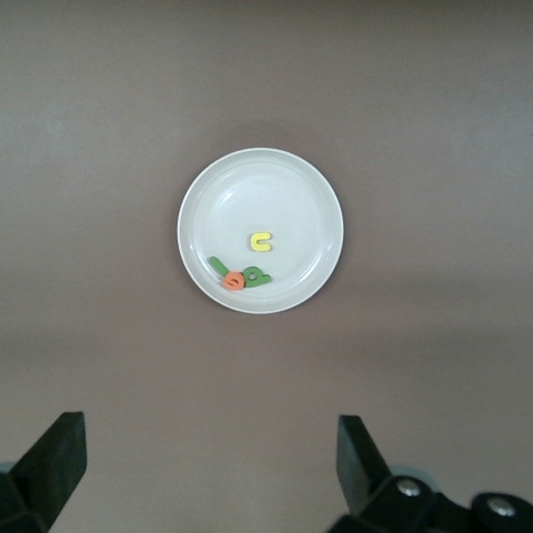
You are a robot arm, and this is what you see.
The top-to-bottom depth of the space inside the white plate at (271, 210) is 0.021 meters.
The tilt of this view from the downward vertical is 10 deg.
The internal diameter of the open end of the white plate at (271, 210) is 0.188 meters.
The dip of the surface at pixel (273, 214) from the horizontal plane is 1 deg.
